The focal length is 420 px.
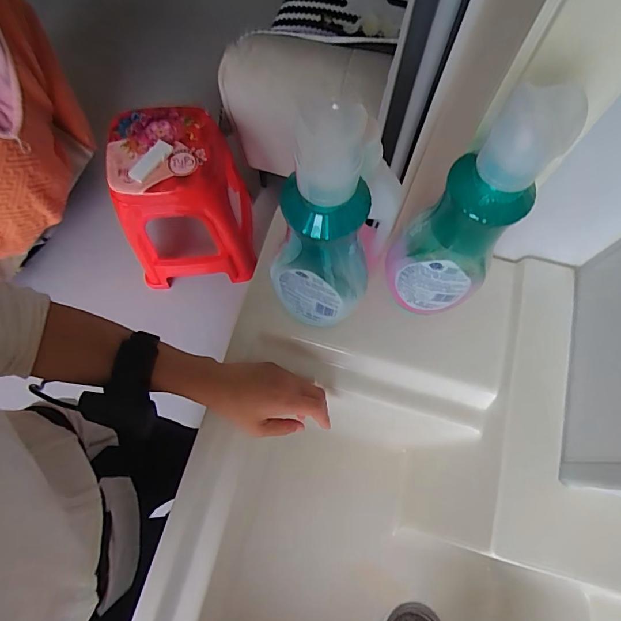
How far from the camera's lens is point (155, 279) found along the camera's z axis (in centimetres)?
136.5

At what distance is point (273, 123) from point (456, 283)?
87.5 cm

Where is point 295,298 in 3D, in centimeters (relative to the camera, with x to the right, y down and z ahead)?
(-1.6, -1.3, 45.1)

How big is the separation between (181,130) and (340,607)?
110.0 cm

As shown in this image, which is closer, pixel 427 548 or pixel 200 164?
pixel 427 548

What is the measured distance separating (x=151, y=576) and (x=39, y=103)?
1.16 metres

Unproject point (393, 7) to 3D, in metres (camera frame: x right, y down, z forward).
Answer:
(0.256, -0.937, 1.307)

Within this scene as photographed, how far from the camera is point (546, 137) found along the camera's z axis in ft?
0.85

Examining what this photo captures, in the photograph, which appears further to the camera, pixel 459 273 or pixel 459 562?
pixel 459 562

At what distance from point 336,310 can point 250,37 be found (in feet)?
2.94

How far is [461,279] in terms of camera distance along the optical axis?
405mm

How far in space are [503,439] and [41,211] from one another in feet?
4.34

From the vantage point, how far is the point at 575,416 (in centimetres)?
45.3

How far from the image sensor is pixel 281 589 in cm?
62.9

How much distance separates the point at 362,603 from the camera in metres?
0.61

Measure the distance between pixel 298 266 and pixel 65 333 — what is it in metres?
0.23

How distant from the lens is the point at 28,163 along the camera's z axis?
1.10 m

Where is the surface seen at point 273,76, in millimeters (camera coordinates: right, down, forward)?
(-90, -569, 1027)

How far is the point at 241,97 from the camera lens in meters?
1.09

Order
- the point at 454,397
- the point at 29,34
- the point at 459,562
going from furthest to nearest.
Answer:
the point at 29,34
the point at 459,562
the point at 454,397

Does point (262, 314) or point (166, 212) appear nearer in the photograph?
point (262, 314)

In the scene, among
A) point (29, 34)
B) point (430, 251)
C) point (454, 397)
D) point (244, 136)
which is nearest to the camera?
point (430, 251)

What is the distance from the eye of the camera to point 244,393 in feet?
1.41
